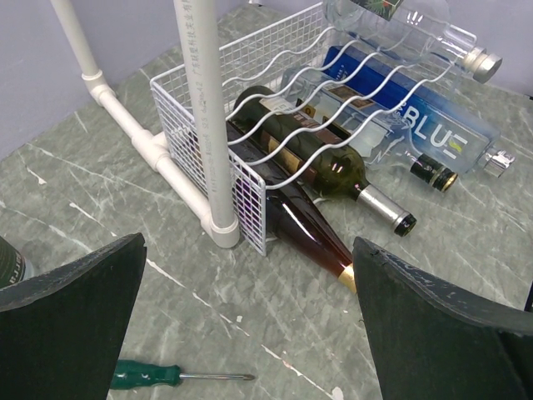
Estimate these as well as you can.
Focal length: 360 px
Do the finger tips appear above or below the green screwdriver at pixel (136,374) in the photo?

In the photo, the finger tips are above the green screwdriver at pixel (136,374).

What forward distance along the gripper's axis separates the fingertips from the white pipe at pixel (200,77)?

The axial distance from the jaws to the white pipe at pixel (200,77) is 146 millimeters.

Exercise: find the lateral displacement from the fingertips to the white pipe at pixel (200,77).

Laterally, the white pipe at pixel (200,77) lies away from the gripper tips by 39 millimeters to the left.

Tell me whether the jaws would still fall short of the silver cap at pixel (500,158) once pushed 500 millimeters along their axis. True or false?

false

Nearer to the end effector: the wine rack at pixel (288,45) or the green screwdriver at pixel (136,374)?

Between the green screwdriver at pixel (136,374) and the wine rack at pixel (288,45), the end effector is closest to the green screwdriver.

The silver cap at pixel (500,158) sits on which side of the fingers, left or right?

To line up with the silver cap at pixel (500,158), the gripper must shift right.

